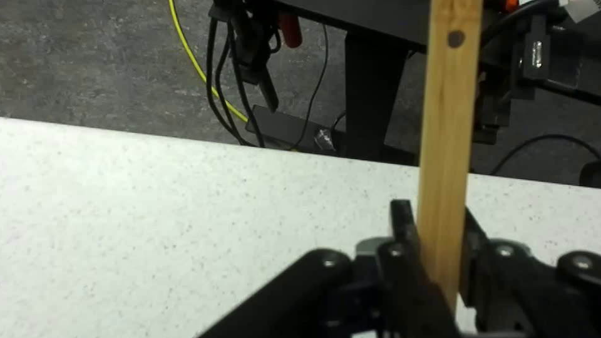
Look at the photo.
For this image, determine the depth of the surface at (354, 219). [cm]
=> 28.9 cm
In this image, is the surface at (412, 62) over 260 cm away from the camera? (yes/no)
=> no
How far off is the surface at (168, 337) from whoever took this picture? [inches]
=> 11.2 in
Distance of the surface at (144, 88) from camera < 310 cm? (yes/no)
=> yes
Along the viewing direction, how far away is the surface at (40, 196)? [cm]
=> 31.5 cm
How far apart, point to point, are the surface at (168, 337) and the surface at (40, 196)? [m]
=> 0.126 m
